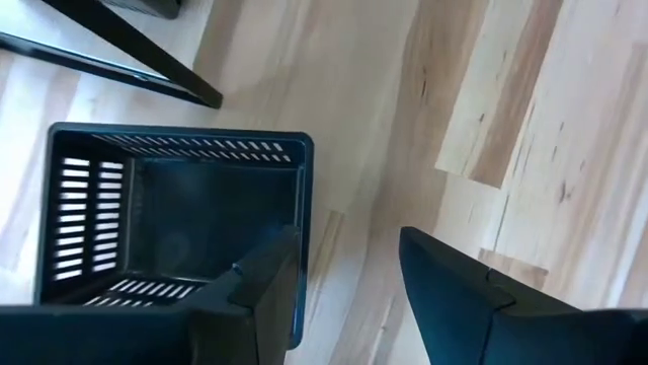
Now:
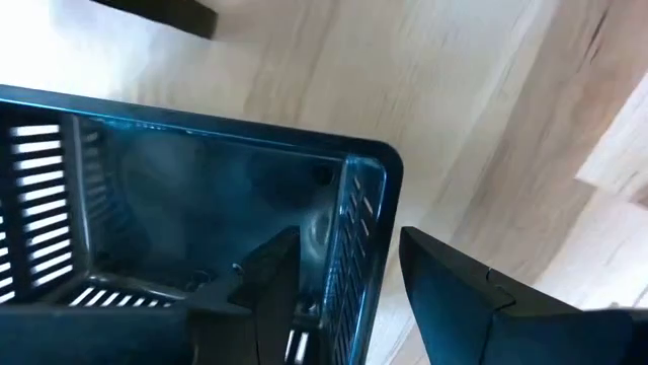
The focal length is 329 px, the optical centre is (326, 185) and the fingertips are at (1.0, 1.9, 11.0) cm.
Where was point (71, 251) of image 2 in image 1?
[116, 252]
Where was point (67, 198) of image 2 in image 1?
[120, 212]
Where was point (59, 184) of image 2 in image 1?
[116, 201]
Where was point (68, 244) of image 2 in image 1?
[115, 246]
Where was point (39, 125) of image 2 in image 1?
[112, 162]
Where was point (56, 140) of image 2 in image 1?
[119, 173]
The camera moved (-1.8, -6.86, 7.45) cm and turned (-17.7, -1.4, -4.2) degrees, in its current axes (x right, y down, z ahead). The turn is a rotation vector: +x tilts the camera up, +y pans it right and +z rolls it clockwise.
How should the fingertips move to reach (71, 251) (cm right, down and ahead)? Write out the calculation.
Match in image 1: (116, 252)
Lens distortion: small
Corrected for the turn = (116, 252) rotated by (17.7, 1.4, 4.2) degrees = (128, 134)
Disparity in y = 134 − 251 = -117 px
Pixels from centre = 134 − 185 = -51 px
Depth = (focal length × move down − pixels from centre × move ahead) ÷ disparity = (329 × (-6.86) − (-51) × 7.45) ÷ (-117) = (-2256.94 − (-379.95)) ÷ (-117) = -1876.99 ÷ (-117) = 16.0 cm
Right of the camera ≈ -12.6 cm
Down from the camera ≈ 3.3 cm
From the fingertips = (right, down, depth) − fingertips = (-12.6, 3.3, 16.0) − (1.0, 1.9, 11.0) = (-13.6, 1.4, 5.0) cm
Between the fingers? no
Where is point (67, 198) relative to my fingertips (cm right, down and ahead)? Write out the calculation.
Match in image 1: (120, 212)
Lens distortion: small
Corrected for the turn = (120, 212) rotated by (17.7, 1.4, 4.2) degrees = (127, 94)
Disparity in y = 94 − 198 = -104 px
Pixels from centre = 94 − 185 = -91 px
Depth = (focal length × move down − pixels from centre × move ahead) ÷ disparity = (329 × (-6.86) − (-91) × 7.45) ÷ (-104) = (-2256.94 − (-677.95)) ÷ (-104) = -1578.99 ÷ (-104) = 15.2 cm
Right of the camera = (x − centre x) × depth ÷ focal length = (67 − 326) × 15.2 ÷ 329 = -12.0 cm
Down from the camera = (y − centre y) × depth ÷ focal length = (198 − 185) × 15.2 ÷ 329 = 0.6 cm
From the fingertips = (right, down, depth) − fingertips = (-12.0, 0.6, 15.2) − (1.0, 1.9, 11.0) = (-13.0, -1.3, 4.2) cm
Between the fingers? no
